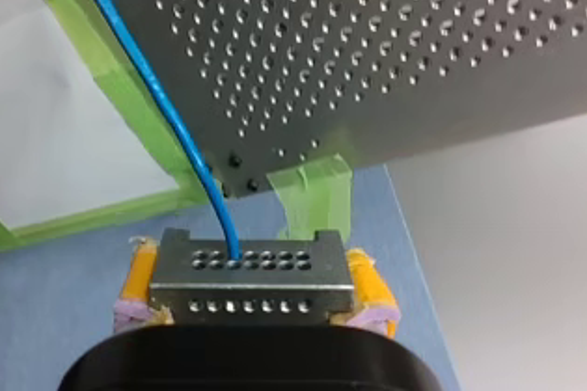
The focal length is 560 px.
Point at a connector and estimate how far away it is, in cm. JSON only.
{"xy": [248, 270], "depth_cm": 11.4}
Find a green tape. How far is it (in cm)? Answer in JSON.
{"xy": [112, 84], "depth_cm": 45.1}
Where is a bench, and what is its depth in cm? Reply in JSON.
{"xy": [409, 28], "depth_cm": 36.6}
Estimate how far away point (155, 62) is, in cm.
42.8
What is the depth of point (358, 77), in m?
0.398
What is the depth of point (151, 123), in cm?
47.1
